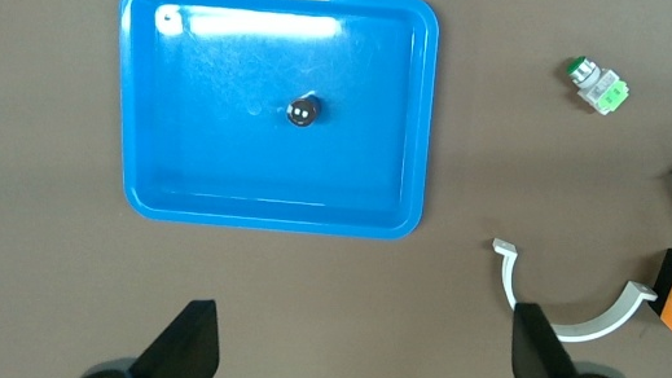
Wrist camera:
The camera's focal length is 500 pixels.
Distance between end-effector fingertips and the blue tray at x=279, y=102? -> 427 millimetres
